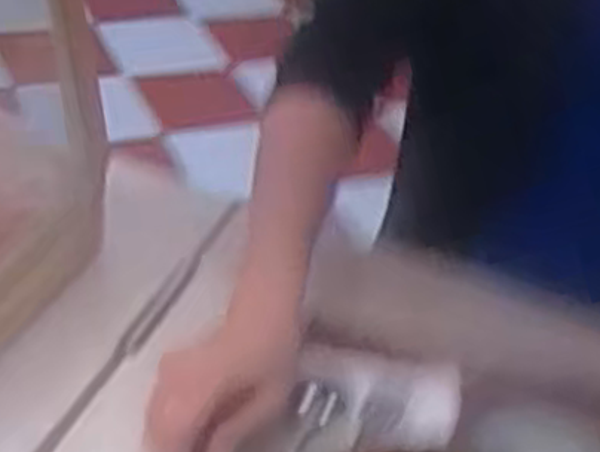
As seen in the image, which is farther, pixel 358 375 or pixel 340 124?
pixel 340 124

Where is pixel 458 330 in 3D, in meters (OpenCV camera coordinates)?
(0.118, 0.079, 0.875)

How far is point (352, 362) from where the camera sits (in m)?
0.796

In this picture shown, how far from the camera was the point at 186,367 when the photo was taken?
75.0cm

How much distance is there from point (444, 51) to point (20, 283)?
509 mm

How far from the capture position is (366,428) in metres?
0.770

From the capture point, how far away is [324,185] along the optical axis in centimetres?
102.9

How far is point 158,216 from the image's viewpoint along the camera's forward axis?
996mm

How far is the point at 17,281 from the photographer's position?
0.780m

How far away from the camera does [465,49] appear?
1.060 metres

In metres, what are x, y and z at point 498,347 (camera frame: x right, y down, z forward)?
(0.147, 0.090, 0.867)

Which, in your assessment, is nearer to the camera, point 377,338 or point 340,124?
point 377,338

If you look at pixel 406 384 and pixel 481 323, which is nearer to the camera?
pixel 406 384

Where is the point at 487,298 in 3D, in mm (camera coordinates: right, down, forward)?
(145, 56, 902)

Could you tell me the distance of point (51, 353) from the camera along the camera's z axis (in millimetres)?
782

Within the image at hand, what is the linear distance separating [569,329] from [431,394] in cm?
15.3

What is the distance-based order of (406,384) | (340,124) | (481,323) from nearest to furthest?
(406,384)
(481,323)
(340,124)

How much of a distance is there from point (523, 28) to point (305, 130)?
20.5cm

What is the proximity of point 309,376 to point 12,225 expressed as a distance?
0.231m

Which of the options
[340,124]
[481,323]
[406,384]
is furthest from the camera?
[340,124]

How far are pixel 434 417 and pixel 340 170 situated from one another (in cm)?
30.8

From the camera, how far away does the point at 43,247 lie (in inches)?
31.53

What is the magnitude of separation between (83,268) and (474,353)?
29.6cm
